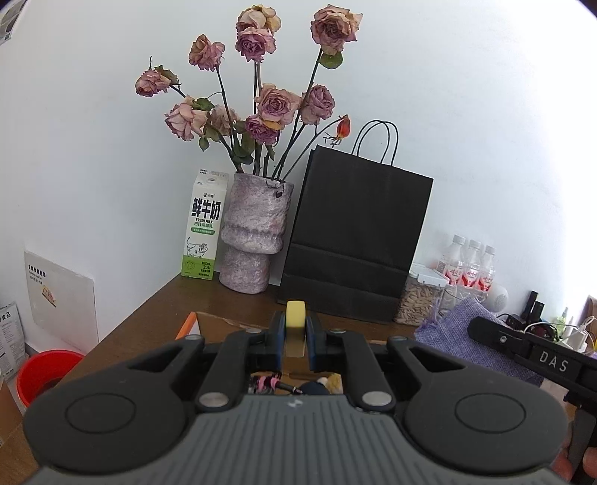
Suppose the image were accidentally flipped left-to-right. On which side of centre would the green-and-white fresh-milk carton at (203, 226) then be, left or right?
right

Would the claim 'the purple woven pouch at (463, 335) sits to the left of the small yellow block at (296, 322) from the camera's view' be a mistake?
yes

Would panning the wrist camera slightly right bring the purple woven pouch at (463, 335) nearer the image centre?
yes

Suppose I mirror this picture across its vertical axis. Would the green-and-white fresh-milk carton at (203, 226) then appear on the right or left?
right

